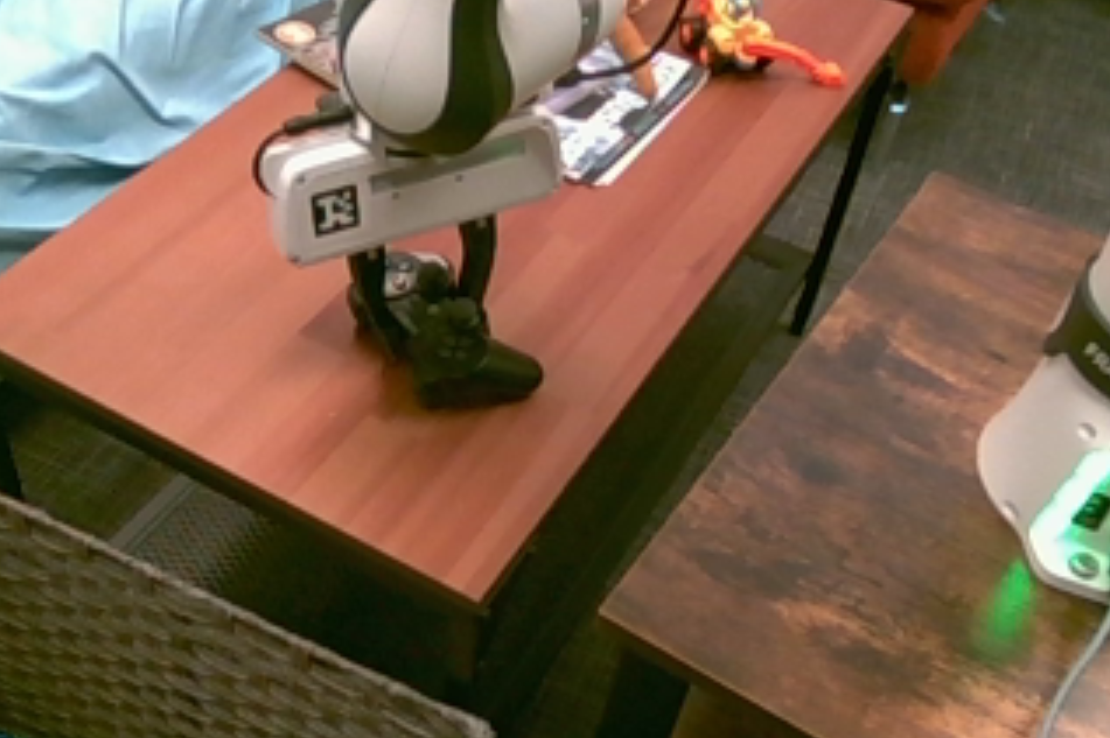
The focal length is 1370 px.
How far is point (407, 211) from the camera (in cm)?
89.3
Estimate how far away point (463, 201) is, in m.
0.907
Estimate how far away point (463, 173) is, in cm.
89.5
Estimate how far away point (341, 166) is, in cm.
85.1
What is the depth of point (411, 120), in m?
0.706
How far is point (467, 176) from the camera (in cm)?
89.7
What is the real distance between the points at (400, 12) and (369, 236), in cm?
22.8
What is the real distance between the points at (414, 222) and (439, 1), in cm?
24.4
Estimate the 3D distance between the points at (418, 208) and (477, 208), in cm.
4.4
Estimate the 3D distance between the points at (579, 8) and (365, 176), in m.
0.196
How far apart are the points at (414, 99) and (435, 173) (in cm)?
19.3
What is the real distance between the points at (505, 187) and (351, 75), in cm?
14.1
